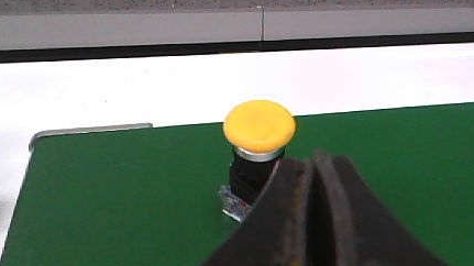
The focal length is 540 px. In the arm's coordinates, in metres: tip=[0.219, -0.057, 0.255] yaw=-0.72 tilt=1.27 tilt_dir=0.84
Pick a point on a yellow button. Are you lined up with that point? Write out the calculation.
Yellow button: pixel (258, 126)
Going straight down, the gripper lands: below the image
Gap right in the image ≈ -0.018 m
Gap up in the image ≈ 0.143 m
Image right, in the arm's axes = (cos(yaw), sin(yaw)) = (cos(-0.72), sin(-0.72)) = (0.752, -0.659)
Image up, in the arm's axes = (-sin(yaw), cos(yaw)) = (0.659, 0.752)
Move = gap right × image right + gap up × image up = -0.018 × (0.752, -0.659) + 0.143 × (0.659, 0.752) = (0.081, 0.119) m
Goal = tip + move = (0.219, -0.057) + (0.081, 0.119) = (0.300, 0.062) m
Distance to move = √(0.081² + 0.119²) = 0.144 m
Lined up (within 0.02 m)? 0.144 ≥ 0.02, so no
